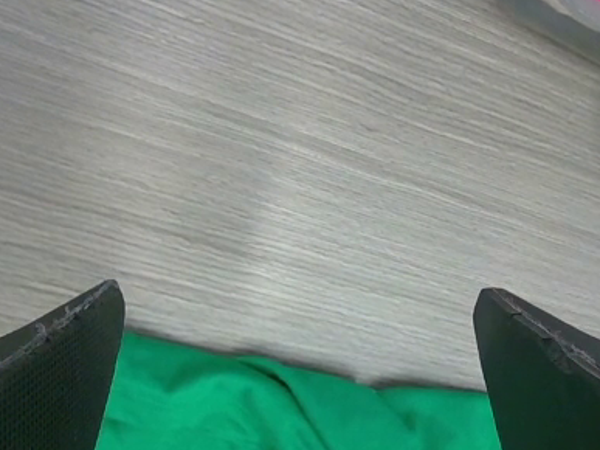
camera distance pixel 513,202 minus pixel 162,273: 55 mm
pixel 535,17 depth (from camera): 364 mm
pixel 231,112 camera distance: 317 mm
